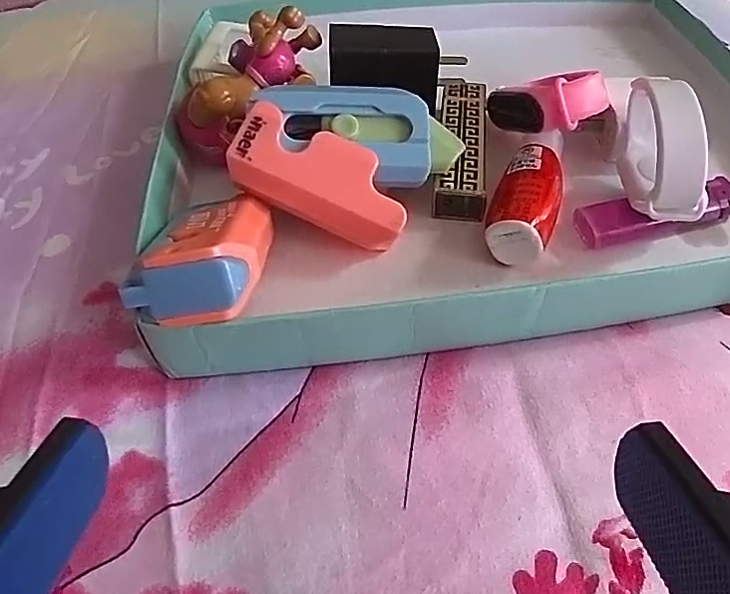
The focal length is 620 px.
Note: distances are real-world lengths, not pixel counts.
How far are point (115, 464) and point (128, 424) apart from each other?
0.01 meters

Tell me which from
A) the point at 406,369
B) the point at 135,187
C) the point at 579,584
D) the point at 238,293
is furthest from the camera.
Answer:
the point at 135,187

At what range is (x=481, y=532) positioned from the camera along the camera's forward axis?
0.16 meters

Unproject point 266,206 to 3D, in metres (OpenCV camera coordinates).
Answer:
(-0.037, -0.034, 0.226)

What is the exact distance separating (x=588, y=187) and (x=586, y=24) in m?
0.16

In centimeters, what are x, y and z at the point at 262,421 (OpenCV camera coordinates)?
(-3.2, 3.9, 18.8)

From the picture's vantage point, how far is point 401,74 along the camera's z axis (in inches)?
10.44

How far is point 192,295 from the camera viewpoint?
172 mm

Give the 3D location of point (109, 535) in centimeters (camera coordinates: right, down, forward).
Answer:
(-7.4, 7.1, 15.9)

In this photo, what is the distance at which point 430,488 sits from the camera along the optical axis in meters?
0.17

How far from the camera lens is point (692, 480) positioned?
0.278ft

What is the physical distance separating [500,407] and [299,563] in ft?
0.25

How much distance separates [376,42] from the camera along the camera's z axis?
0.855 feet

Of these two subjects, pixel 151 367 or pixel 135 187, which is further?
pixel 135 187

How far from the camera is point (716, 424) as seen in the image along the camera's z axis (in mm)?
173

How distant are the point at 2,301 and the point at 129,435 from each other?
0.304 ft

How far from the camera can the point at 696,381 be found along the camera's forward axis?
0.18 m

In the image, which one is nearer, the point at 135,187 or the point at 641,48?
the point at 135,187

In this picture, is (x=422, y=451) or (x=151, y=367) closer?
(x=422, y=451)

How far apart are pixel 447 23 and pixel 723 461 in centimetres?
28.7

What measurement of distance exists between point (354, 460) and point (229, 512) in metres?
0.04

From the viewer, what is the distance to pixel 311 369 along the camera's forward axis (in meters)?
0.20

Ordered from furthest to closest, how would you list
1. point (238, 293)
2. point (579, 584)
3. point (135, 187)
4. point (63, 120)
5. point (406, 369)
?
point (63, 120), point (135, 187), point (406, 369), point (238, 293), point (579, 584)
